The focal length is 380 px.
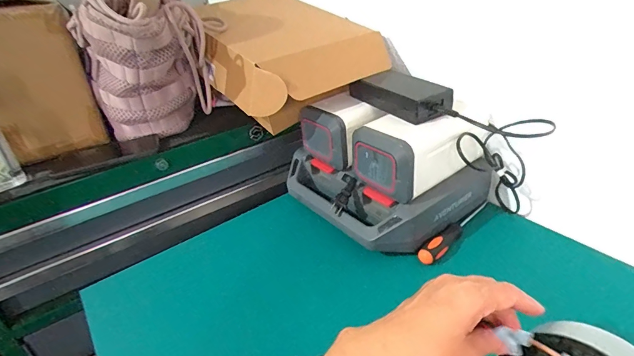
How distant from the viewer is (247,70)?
595 mm

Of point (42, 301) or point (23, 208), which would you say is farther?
point (42, 301)

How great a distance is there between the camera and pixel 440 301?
0.902ft

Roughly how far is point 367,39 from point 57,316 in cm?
67.9

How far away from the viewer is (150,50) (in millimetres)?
545

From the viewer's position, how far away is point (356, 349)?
0.28 meters

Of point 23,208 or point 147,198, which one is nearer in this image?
point 23,208

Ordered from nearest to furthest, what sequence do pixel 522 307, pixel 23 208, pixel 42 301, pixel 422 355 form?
pixel 422 355 < pixel 522 307 < pixel 23 208 < pixel 42 301

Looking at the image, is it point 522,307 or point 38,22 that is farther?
point 38,22

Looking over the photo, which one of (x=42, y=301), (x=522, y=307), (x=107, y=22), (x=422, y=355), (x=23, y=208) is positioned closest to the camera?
(x=422, y=355)

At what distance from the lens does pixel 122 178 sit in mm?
603

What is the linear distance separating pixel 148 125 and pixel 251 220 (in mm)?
231

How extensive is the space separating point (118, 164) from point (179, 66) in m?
0.18

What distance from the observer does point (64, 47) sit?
582 millimetres

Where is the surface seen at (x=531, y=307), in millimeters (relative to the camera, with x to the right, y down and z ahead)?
(168, 102, 301)

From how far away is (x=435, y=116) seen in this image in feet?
1.81

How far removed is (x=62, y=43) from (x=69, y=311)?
0.42 metres

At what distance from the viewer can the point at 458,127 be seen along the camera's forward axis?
553 mm

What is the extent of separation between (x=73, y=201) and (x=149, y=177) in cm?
11.2

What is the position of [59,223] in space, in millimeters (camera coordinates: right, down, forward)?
(-390, 69, 580)

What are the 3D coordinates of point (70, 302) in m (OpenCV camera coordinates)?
(-0.402, 0.203, 0.625)

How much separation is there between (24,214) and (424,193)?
57.2 centimetres

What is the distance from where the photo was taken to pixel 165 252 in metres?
0.61
